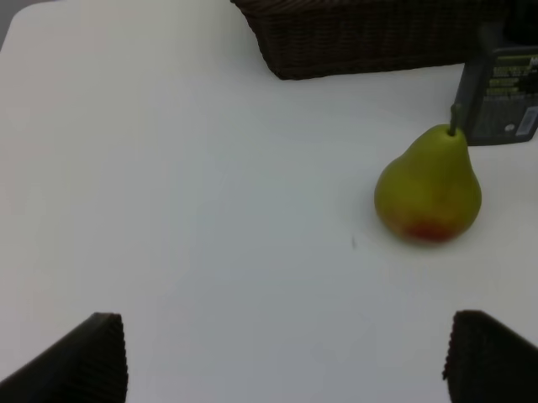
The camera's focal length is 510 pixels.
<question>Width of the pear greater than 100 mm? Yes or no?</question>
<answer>No.</answer>
